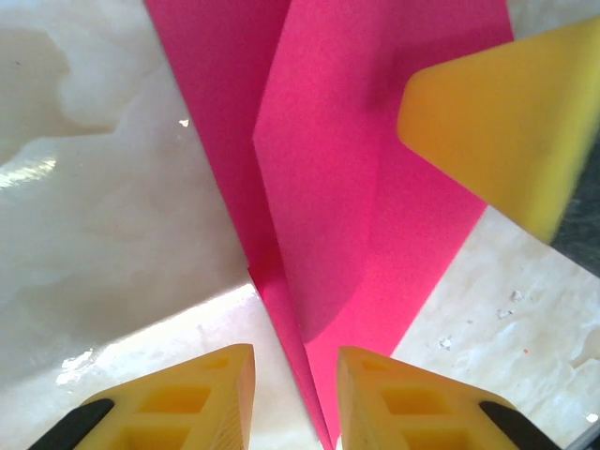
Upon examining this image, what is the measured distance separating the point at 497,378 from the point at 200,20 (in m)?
0.210

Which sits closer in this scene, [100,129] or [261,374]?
[100,129]

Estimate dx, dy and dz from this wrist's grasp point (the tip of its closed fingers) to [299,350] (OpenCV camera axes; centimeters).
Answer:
(0.1, 0.9, 3.8)

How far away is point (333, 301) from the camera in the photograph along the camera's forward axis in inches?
5.19

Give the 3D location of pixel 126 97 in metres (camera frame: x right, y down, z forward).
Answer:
(-0.041, -0.032, 0.090)

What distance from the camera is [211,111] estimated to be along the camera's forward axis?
0.099 meters

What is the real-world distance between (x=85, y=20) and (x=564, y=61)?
9.3 centimetres

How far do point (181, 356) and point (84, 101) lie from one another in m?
0.077

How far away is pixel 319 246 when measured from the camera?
123 millimetres

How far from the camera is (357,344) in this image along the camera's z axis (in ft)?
0.466

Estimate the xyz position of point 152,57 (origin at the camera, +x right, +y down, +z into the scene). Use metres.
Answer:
(-0.035, -0.042, 0.090)

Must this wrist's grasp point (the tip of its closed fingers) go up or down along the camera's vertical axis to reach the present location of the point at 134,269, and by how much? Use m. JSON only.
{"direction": "up", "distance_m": 0.023}

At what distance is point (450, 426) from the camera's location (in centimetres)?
5.8

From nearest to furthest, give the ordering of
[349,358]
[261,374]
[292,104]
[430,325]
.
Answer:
[349,358]
[292,104]
[261,374]
[430,325]

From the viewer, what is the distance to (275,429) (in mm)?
138

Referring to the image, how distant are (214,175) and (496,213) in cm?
12.4

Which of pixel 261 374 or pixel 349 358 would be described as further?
pixel 261 374

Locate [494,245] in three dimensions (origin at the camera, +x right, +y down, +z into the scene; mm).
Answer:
(89, 8, 163)

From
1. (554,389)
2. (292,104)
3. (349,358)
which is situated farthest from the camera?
(554,389)

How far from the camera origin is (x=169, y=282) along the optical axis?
0.106m

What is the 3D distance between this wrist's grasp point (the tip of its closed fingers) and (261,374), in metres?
0.041

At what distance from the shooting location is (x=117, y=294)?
0.101 metres

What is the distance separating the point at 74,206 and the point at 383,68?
9.6 cm

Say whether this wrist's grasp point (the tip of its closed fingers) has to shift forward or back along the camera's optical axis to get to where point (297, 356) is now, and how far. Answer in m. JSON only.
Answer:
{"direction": "forward", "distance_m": 0.038}

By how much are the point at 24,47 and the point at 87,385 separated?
88mm

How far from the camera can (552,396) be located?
0.729ft

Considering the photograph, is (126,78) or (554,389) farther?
(554,389)
